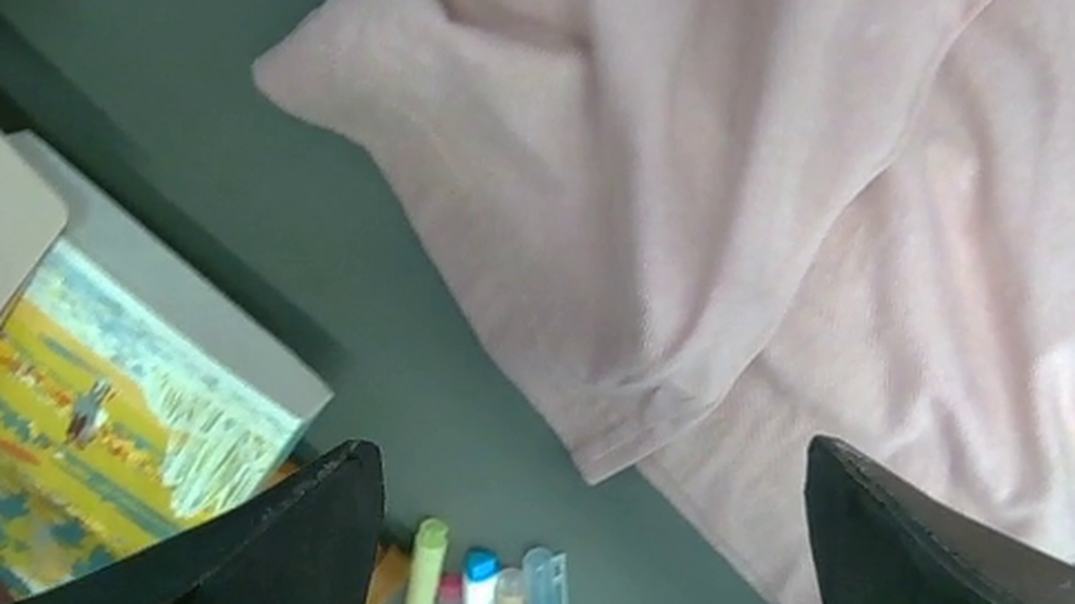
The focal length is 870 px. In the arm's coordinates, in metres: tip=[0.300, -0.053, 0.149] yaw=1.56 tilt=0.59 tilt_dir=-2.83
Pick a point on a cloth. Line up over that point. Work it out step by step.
Cloth: at (782, 132)
Going straight down, the gripper lands at: (666, 311)
Error right in the picture ≈ 0.028 m
Error up in the picture ≈ 0.048 m
Picture right, in the arm's axes = (cos(yaw), sin(yaw)) = (cos(1.56), sin(1.56)) = (0.011, 1.000)
Picture up, in the arm's axes = (-sin(yaw), cos(yaw)) = (-1.000, 0.011)
Move = error right × picture right + error up × picture up = 0.028 × (0.011, 1.000) + 0.048 × (-1.000, 0.011) = (-0.048, 0.029) m
Goal = tip + move = (0.300, -0.053) + (-0.048, 0.029) = (0.252, -0.024) m
Length of the move = √((-0.048)² + 0.029²) = 0.056 m
Lined up before the move (within 0.02 m)? 0.056 ≥ 0.02, so no
